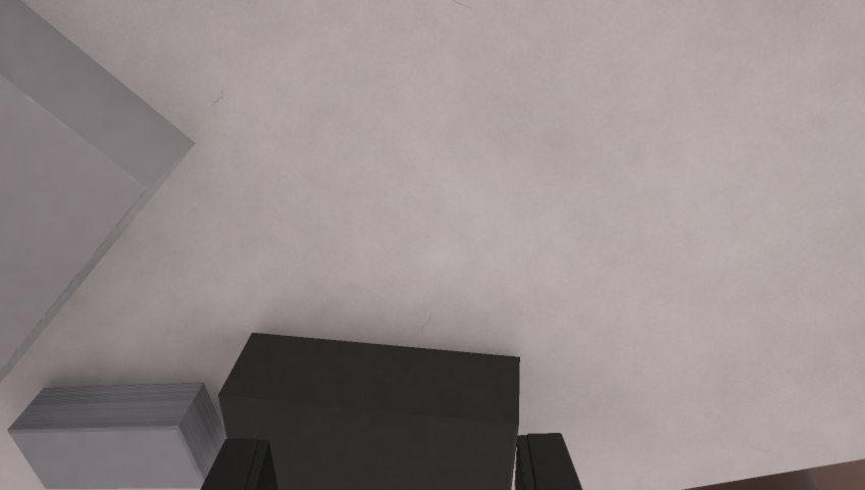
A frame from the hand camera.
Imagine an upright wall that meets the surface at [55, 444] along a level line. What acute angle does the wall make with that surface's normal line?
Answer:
~0°
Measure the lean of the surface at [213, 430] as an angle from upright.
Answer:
~0°
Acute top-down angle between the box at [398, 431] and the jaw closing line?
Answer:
~2°
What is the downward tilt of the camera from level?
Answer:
~58°
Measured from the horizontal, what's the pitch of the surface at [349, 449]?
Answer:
~0°
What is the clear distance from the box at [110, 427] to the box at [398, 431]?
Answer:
~0.6 inches
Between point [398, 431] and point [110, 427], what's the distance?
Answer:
~3.6 inches
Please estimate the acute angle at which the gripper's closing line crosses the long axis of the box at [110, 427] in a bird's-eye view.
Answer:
~8°
